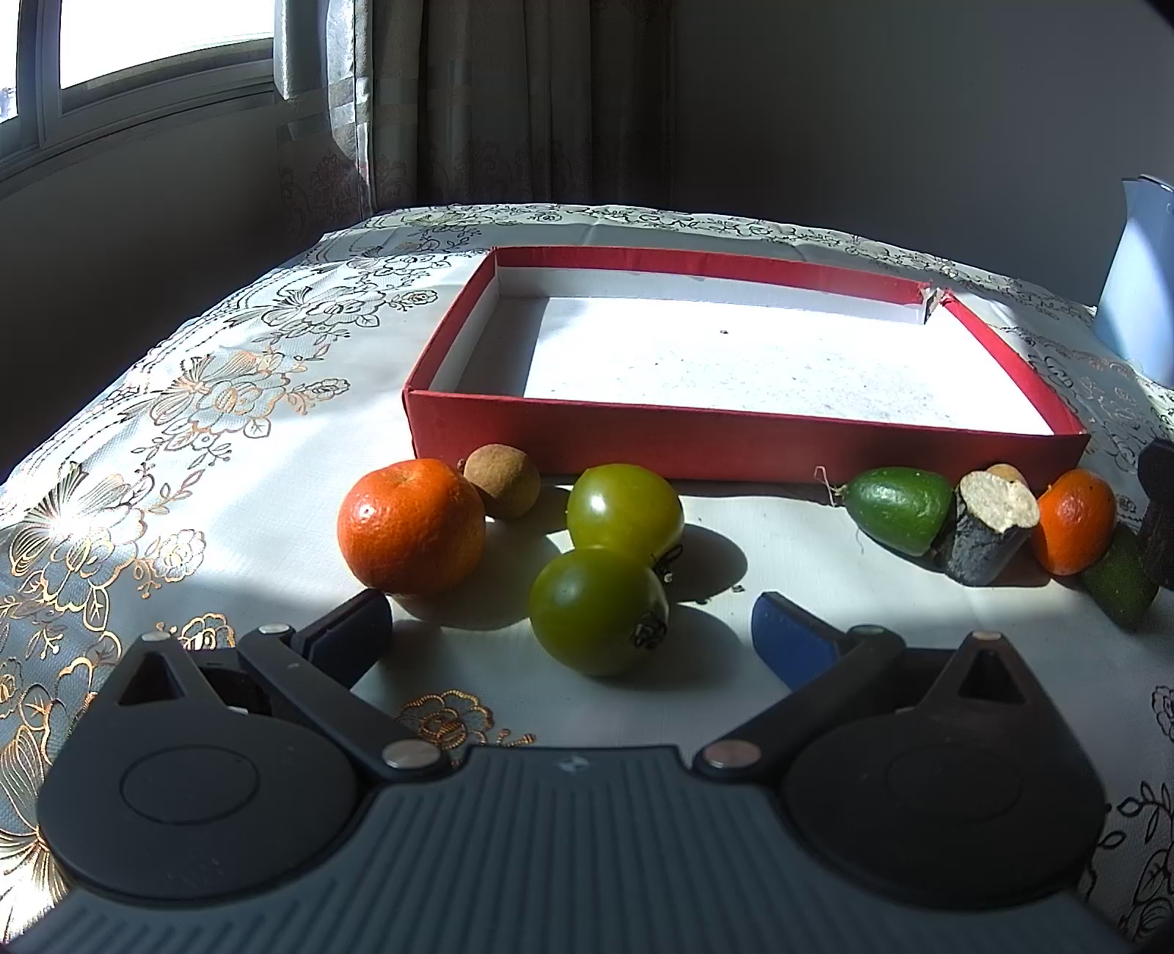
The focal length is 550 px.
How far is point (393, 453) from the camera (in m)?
0.212
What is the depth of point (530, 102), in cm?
74.2
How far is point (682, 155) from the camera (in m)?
1.152
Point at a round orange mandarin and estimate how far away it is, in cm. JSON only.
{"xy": [412, 536], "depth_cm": 13.9}
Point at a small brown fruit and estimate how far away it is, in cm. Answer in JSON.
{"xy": [505, 481], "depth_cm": 17.2}
